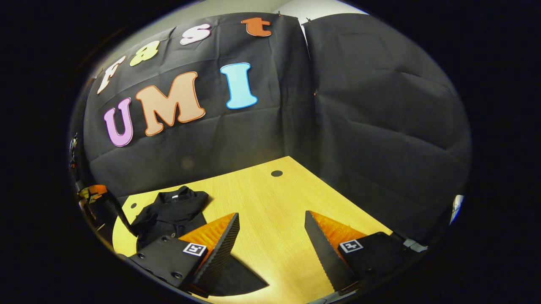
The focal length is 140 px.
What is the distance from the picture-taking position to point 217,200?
47.9 centimetres

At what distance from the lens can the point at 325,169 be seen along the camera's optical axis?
917 millimetres

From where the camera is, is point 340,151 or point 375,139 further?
point 340,151

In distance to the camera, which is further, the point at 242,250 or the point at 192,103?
the point at 192,103

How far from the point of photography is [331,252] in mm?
70

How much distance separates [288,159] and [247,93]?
0.442 m

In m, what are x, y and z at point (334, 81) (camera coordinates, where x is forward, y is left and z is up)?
(0.565, -0.363, 0.518)

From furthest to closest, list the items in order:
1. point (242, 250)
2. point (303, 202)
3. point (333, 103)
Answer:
point (333, 103) > point (303, 202) > point (242, 250)

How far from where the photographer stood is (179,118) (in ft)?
1.766

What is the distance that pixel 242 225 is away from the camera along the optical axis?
0.362 metres

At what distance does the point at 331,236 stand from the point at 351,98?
746 mm

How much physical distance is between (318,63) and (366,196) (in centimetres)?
95.6

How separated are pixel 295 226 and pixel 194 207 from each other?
1.088 feet

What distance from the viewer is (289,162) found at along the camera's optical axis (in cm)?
69.7

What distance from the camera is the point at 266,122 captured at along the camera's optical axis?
69.7 cm

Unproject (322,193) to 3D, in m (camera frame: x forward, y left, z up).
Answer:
(0.444, -0.187, -0.108)

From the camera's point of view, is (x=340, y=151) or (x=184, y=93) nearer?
(x=184, y=93)

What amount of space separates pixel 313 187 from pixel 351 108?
1.677 feet

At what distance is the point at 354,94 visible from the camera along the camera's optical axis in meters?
0.517

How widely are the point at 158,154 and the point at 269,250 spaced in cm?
69.8

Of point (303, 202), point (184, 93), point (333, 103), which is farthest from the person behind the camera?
point (333, 103)

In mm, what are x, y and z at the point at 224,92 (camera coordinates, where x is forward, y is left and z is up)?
(568, 210, 399)

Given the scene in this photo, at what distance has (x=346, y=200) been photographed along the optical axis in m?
0.383
